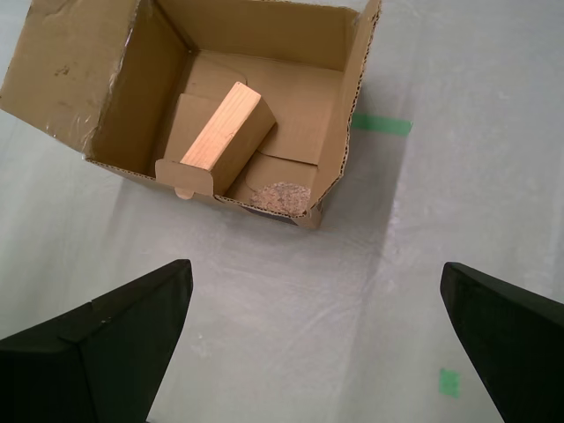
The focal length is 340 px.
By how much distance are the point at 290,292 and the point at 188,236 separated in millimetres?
143

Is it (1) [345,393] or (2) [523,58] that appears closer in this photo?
(1) [345,393]

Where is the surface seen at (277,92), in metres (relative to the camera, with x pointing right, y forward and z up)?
(-0.013, 0.430, 0.152)

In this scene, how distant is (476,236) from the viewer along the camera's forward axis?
36.3 cm

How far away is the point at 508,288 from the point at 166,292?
8.7 centimetres

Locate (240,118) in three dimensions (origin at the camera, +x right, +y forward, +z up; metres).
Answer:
(-0.050, 0.360, 0.100)

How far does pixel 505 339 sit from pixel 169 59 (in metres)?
0.464

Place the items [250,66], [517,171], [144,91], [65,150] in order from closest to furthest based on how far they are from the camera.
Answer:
[517,171]
[144,91]
[250,66]
[65,150]

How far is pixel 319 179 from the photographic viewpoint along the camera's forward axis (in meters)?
0.286

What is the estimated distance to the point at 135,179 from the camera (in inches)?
15.41

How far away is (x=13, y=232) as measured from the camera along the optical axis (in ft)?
1.527

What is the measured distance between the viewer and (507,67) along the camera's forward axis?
0.388 meters

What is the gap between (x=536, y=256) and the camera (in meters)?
0.351

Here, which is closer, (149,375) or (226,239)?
(149,375)

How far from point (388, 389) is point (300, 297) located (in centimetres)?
13.0

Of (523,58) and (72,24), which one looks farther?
(523,58)

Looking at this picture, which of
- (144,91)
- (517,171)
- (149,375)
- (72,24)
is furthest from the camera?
(144,91)

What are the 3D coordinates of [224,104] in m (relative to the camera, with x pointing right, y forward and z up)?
(-0.068, 0.367, 0.117)

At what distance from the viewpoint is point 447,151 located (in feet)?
1.259

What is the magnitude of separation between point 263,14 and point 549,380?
0.386m

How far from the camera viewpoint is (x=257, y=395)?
37.3 centimetres

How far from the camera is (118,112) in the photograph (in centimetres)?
36.7

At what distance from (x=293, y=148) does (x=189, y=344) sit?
26.0 cm
